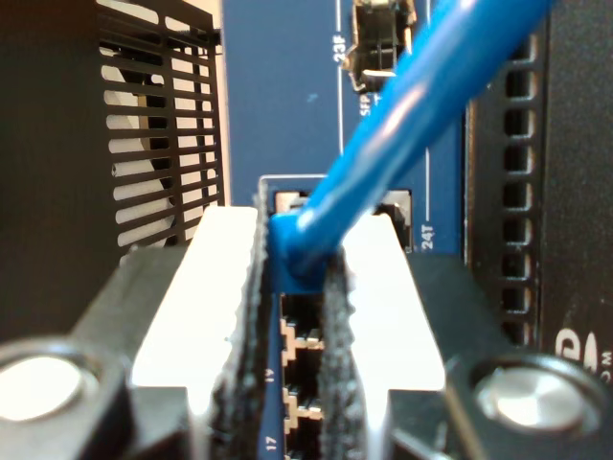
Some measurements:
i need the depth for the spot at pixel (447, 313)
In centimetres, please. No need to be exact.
approx. 8cm
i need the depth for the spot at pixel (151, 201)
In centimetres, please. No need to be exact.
approx. 40cm
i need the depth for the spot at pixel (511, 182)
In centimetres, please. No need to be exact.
approx. 9cm
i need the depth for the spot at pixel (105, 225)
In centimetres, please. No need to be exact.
approx. 34cm
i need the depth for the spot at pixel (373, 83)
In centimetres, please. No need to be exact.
approx. 10cm
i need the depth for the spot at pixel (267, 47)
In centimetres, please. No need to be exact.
approx. 11cm
